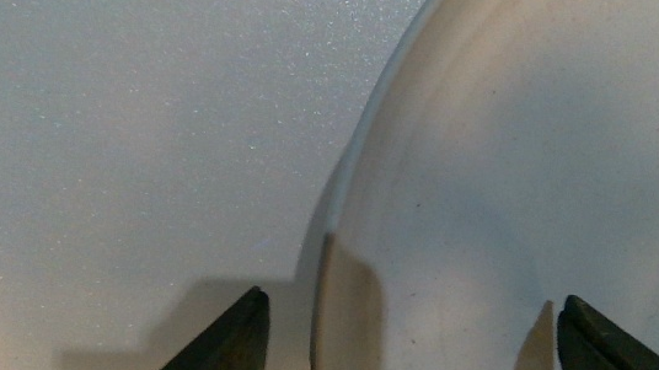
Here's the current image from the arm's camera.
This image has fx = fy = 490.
Q: How far left or right, up or down, and forward or back must the fingertips move to reach the plate at (551, 125)? A rough figure will do. Answer in a sentence.
A: The fingertips will meet the plate at (551, 125) after a gripper-frame move of 31 mm to the right, 32 mm up and 21 mm forward.
